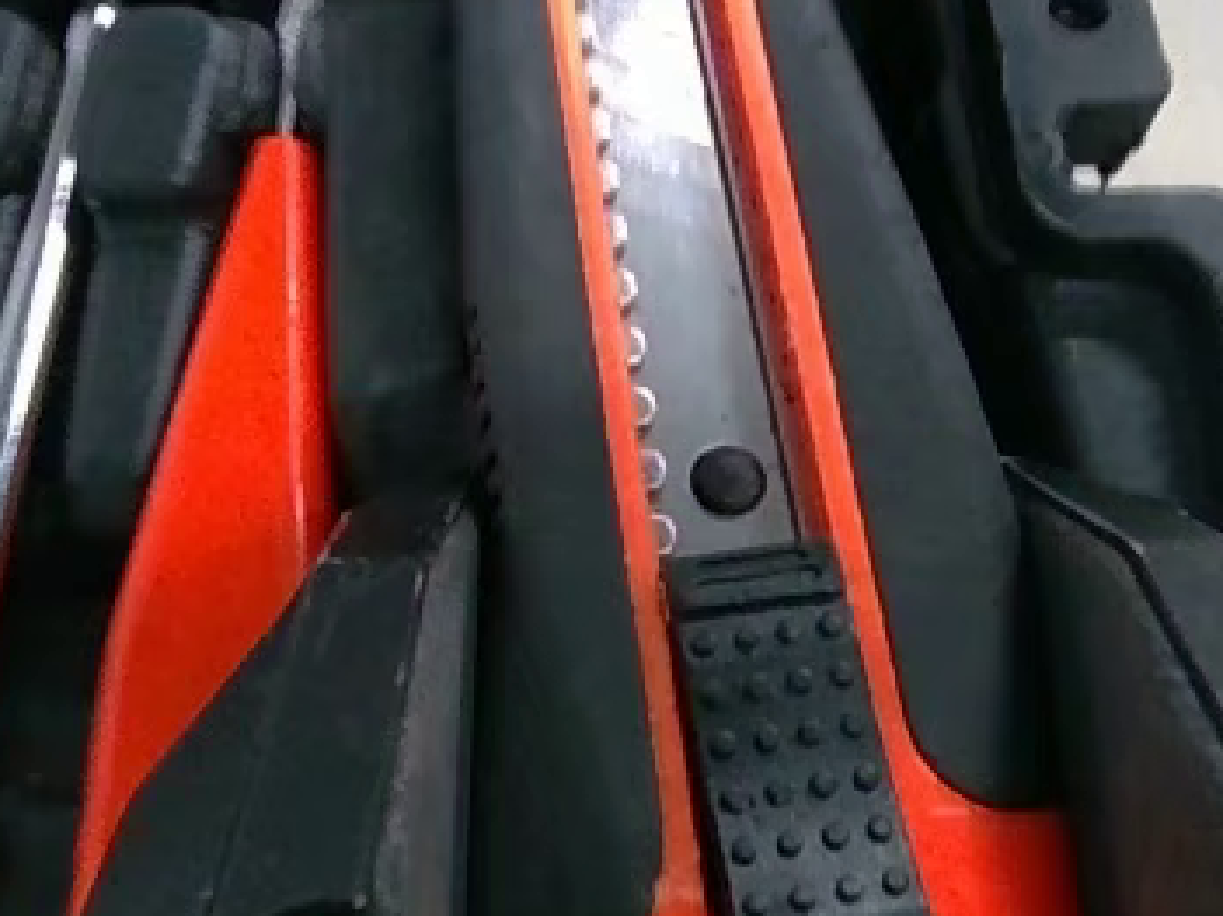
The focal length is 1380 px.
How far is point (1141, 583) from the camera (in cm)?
8.1
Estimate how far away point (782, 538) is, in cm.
9.8
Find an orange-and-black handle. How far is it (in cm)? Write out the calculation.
Position in the image: (904, 489)
Edge pixels: (806, 490), (990, 450)
Size in pixels = sqrt((990 - 806)**2 + (490 - 450)**2) = 188 px
Real size ~ 1.4 cm
Distance from the camera = focal length * real size / size in pixels = 1380 * 1.4 / 188 = 10.3 cm
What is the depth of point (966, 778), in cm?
8.6
